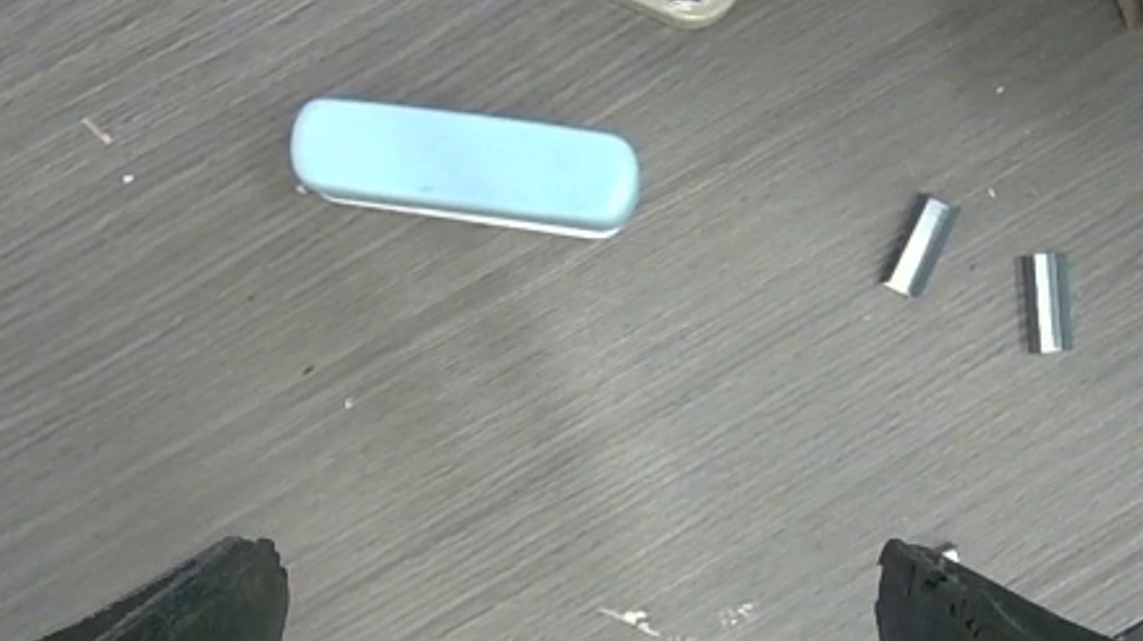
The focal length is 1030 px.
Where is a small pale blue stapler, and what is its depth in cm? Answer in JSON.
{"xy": [495, 171], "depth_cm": 30.2}
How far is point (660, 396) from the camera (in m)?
0.36
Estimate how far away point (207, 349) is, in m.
0.34
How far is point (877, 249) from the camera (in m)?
0.36
